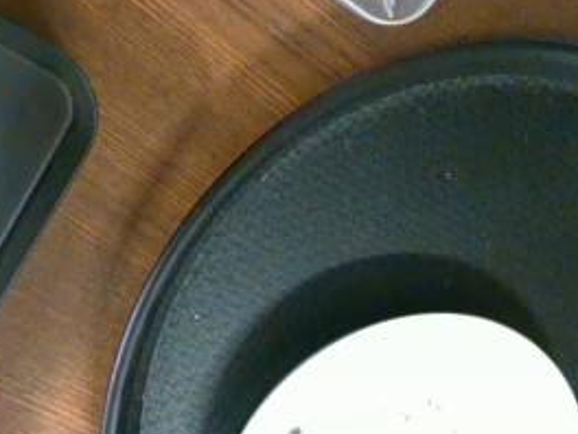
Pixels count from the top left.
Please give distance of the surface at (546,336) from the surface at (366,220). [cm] A string stretched from the surface at (546,336) to the surface at (366,220) would measure 11.7 centimeters.
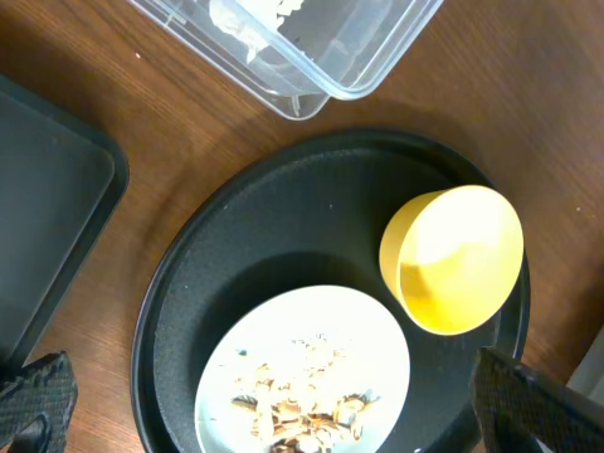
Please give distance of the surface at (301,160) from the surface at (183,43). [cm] A string stretched from the surface at (301,160) to the surface at (183,43) would measure 11.6 centimeters.
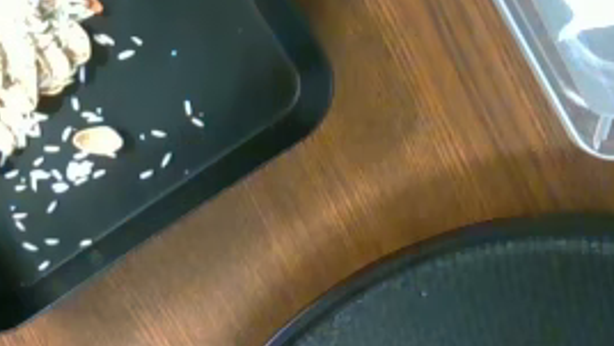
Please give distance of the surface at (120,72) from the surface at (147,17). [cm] A string stretched from the surface at (120,72) to the surface at (147,17) would measure 2.7 centimeters.
